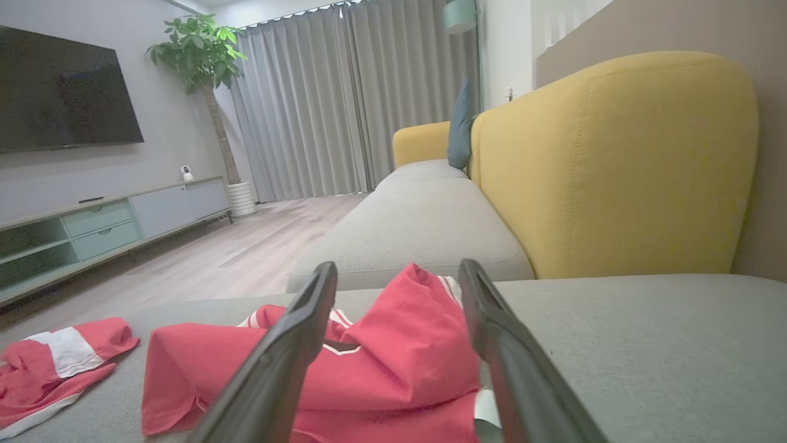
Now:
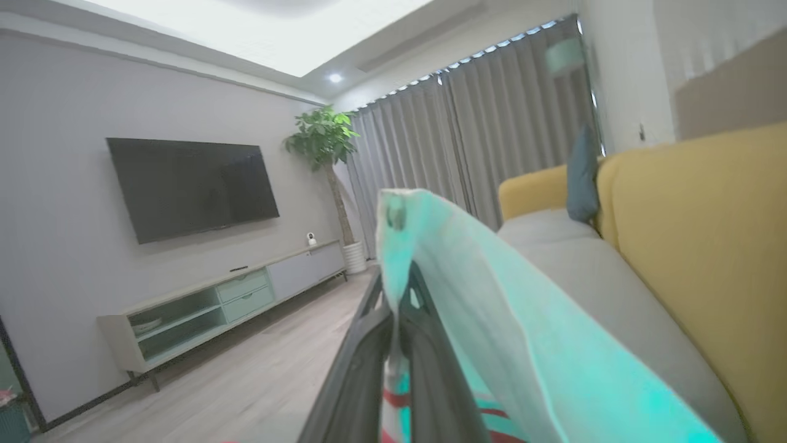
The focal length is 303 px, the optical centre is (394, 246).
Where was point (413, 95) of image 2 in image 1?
[311, 24]
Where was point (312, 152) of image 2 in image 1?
[187, 69]
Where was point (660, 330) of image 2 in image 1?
[493, 226]
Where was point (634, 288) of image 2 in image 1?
[483, 205]
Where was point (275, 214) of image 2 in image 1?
[138, 139]
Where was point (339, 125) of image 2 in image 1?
[222, 42]
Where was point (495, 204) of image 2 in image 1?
[389, 154]
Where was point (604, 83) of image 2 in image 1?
[489, 48]
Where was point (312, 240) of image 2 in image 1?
[188, 174]
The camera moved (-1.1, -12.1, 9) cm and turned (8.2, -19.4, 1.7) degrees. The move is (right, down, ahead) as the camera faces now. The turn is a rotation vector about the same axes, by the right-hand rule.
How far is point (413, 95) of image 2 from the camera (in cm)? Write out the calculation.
Match in image 1: (311, 24)
Lens distortion: small
Without the rotation = (311, 24) rotated by (-8.2, 19.4, -1.7) degrees = (413, 92)
Shift in y = 92 - 95 = -3 px, too small to triangulate
Estimated depth ≈ 369.3 cm
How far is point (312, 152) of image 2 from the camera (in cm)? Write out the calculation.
Match in image 1: (187, 69)
Lens distortion: small
Without the rotation = (187, 69) rotated by (-8.2, 19.4, -1.7) degrees = (317, 147)
Shift in x = 317 - 312 = 5 px, too small to triangulate
Estimated depth ≈ 344.5 cm
